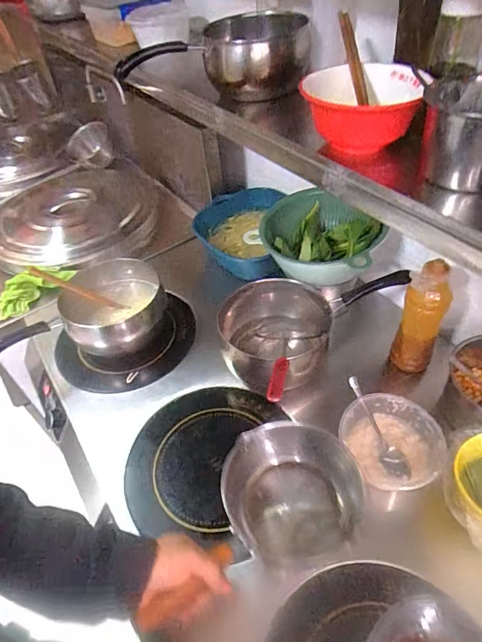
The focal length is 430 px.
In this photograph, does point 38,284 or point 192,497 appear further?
point 38,284

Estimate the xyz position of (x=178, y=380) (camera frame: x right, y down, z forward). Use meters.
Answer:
(-0.117, 0.112, 0.801)

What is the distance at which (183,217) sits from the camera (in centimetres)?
116.0

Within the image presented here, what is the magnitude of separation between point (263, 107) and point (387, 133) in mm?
262

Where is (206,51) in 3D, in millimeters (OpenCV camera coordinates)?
(-48, -371, 587)

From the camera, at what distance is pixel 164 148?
1128 millimetres

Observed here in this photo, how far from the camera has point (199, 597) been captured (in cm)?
47.5

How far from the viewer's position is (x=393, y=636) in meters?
0.502

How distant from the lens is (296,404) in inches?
30.10

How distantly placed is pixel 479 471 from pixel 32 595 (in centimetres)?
55.7

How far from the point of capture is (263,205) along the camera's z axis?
3.299 feet

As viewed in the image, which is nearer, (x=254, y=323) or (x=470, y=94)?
(x=470, y=94)

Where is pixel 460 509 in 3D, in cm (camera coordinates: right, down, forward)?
(26.8, 22.9, 51.9)

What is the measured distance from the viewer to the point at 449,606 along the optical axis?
50.2 cm

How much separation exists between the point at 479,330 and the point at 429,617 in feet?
1.409

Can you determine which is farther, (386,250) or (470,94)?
(386,250)

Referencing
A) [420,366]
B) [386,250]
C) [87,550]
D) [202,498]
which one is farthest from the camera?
[386,250]

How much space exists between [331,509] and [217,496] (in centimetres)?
16.5

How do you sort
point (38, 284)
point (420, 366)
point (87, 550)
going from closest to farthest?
point (87, 550) < point (420, 366) < point (38, 284)

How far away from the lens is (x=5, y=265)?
1011mm

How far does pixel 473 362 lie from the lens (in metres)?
0.702

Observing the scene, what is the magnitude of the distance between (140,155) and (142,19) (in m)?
0.460

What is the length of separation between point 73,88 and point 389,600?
4.609 feet
